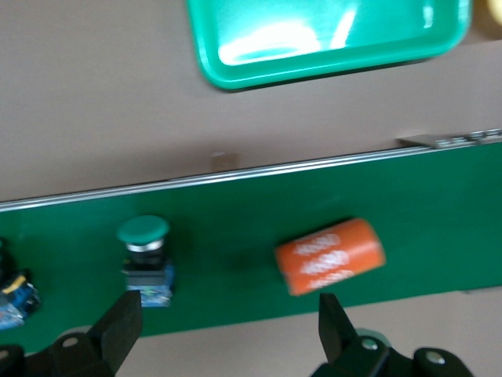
Operator: Suppose the picture is spun 180°: on which side of the orange cylinder located at (330, 254) does the green button located at (144, 251) land, left or right?
Robot: right
Operator: To slide the green button located at (144, 251) toward the orange cylinder located at (330, 254), which way do I push it, left or right, from the camera's view?
Robot: right
